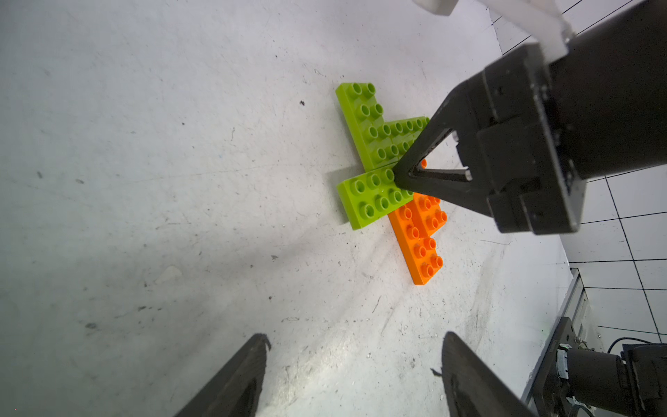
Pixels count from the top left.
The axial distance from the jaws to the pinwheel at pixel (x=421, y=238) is 10.2 cm.
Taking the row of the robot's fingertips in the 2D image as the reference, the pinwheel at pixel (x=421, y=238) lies above it.
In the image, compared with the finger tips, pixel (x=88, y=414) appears lower.
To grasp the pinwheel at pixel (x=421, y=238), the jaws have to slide right.
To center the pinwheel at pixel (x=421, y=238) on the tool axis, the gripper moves 6.5 cm to the right and 2.1 cm down.
